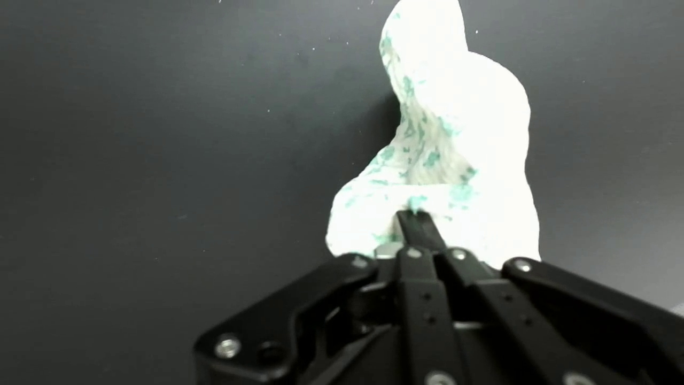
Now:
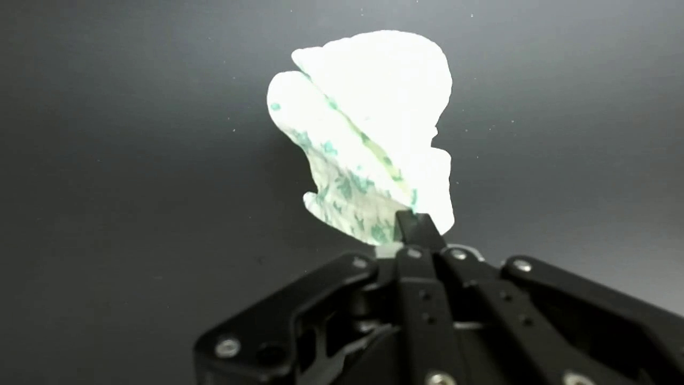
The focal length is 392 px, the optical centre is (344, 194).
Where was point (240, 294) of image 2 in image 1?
[284, 213]
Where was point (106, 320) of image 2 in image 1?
[141, 283]
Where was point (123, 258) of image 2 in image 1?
[139, 202]
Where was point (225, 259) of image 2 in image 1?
[254, 172]
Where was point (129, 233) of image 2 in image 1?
[136, 168]
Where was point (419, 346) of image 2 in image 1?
on the gripper
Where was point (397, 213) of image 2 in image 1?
moved
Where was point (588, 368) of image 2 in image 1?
on the gripper
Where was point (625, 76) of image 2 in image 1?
out of view
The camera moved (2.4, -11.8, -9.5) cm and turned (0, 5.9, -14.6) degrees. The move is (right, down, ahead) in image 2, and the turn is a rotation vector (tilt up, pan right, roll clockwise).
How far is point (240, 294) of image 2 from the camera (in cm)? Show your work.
Same point in image 1: (284, 213)
Lens distortion: small
Corrected for the turn = (284, 213) rotated by (0, -5.9, 14.6) degrees = (239, 192)
Disparity in y = 192 - 294 = -102 px
Pixels from centre = 192 - 194 = -2 px
Depth = (focal length × move down - pixels from centre × move ahead) / disparity = (392 × (-11.8) - (-2) × (-9.5)) / (-102) = (-4625.6 - 19) / (-102) = -4644.6 / (-102) = 45.5 cm
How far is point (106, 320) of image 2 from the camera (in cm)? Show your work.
Same point in image 1: (141, 283)
Lens distortion: small
Corrected for the turn = (141, 283) rotated by (0, -5.9, 14.6) degrees = (70, 226)
Disparity in y = 226 - 320 = -94 px
Pixels from centre = 226 - 194 = 32 px
Depth = (focal length × move down - pixels from centre × move ahead) / disparity = (392 × (-11.8) - 32 × (-9.5)) / (-94) = (-4625.6 - (-304)) / (-94) = -4321.6 / (-94) = 46.0 cm
